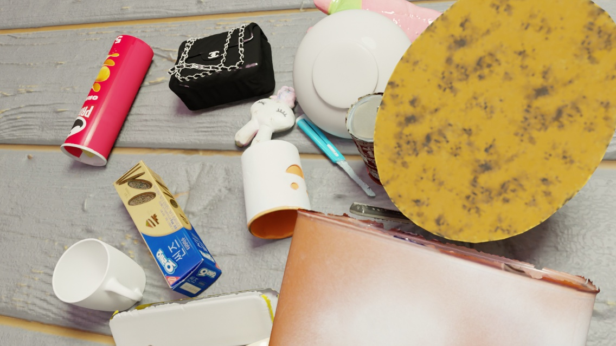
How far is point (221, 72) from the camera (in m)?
0.72
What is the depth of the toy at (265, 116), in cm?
74.0
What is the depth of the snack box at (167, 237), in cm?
68.5
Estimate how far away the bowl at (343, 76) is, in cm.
66.3
